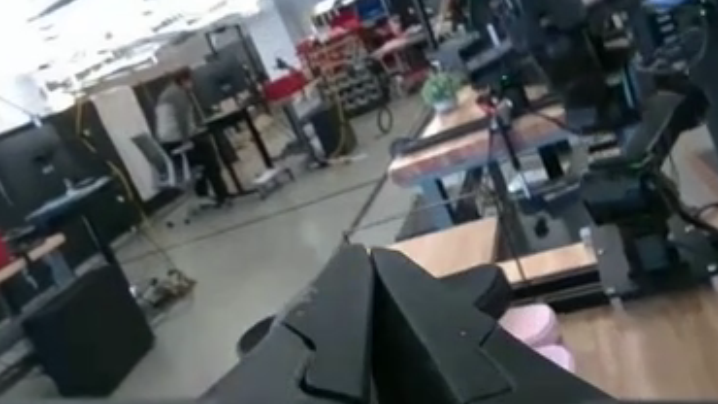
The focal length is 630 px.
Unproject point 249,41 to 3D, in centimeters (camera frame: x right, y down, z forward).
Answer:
(-88.7, -128.8, 495.6)

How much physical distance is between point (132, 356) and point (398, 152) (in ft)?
7.651

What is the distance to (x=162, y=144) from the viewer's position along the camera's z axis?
15.578 feet

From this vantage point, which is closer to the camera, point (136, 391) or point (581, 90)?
point (581, 90)

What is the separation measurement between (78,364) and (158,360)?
41.1 centimetres

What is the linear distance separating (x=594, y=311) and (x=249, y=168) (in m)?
4.519

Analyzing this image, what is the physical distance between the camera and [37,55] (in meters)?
4.261

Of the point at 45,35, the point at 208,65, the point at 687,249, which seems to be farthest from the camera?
the point at 208,65

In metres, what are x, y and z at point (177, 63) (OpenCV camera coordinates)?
(-1.427, -1.088, 4.804)

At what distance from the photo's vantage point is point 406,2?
191.61 inches

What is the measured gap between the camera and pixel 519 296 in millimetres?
842

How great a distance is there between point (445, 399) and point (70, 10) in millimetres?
4967

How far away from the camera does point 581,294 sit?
0.788 m

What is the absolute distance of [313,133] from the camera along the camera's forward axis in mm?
5154

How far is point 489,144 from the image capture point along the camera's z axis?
1719mm

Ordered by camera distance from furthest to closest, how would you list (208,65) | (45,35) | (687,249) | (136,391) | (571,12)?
(208,65) → (45,35) → (136,391) → (687,249) → (571,12)

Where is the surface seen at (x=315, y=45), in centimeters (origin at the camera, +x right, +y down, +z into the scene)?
(-35.5, -125.1, 496.4)

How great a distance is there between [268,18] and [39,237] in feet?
7.987

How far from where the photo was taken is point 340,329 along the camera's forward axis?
0.245 feet

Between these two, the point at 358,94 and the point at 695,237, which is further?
the point at 358,94

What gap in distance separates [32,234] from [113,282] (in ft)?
1.914

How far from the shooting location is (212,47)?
4.913m
